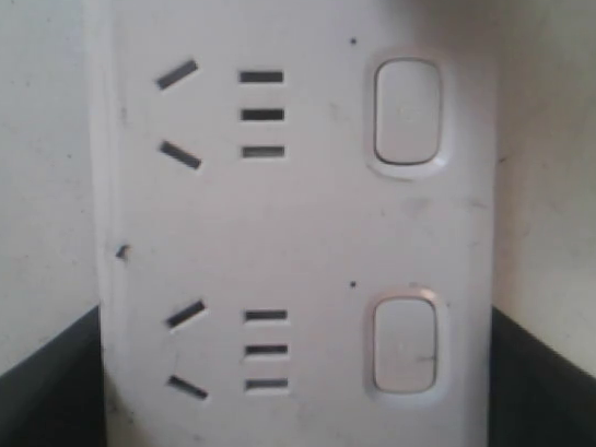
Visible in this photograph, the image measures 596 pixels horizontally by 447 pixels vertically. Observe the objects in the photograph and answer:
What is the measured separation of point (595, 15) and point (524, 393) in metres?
0.087

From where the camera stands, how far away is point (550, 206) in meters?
0.128

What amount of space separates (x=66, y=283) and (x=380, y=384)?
0.075 metres

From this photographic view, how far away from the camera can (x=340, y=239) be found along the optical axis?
86 mm

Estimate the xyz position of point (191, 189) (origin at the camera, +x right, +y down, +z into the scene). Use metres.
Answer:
(-0.017, -0.005, 0.084)

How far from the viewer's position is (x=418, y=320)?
0.090 m

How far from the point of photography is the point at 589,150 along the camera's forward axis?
0.126 meters

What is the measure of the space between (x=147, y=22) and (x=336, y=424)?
0.209 ft

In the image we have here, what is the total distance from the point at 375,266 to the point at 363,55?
3.3 centimetres

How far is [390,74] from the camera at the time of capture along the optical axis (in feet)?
0.274

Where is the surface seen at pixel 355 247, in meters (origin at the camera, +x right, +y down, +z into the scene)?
(0.009, 0.004, 0.087)

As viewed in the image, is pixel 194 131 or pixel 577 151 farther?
pixel 577 151

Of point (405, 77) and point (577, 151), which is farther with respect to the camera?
point (577, 151)

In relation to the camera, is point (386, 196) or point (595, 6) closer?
point (386, 196)

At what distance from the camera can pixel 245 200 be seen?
84 millimetres

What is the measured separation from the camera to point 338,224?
0.281 ft

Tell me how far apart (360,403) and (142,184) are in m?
0.046

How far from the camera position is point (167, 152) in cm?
8.4

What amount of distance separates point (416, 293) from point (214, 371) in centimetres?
3.5

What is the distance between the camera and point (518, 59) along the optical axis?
12.2 centimetres

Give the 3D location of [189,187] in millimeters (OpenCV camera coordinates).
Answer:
(-17, -6, 84)
